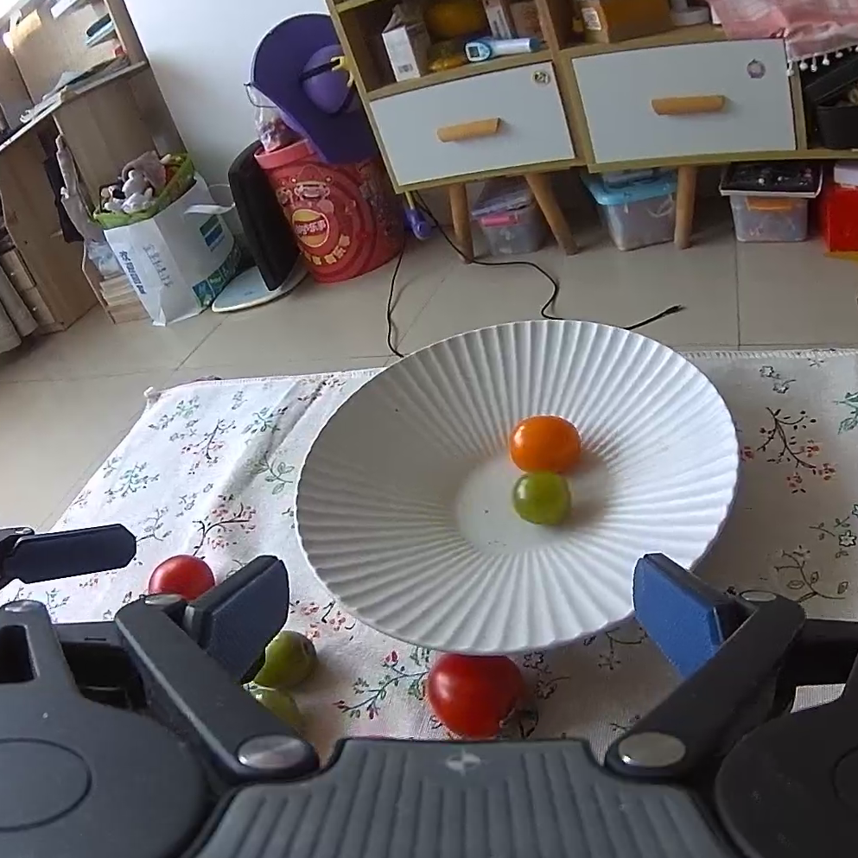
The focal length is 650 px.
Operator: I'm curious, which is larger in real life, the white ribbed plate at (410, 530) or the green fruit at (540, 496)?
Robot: The white ribbed plate.
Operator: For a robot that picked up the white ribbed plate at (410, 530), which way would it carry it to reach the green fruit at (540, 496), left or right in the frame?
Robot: Right.
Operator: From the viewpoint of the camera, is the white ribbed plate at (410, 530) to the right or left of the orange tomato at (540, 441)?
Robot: Left.
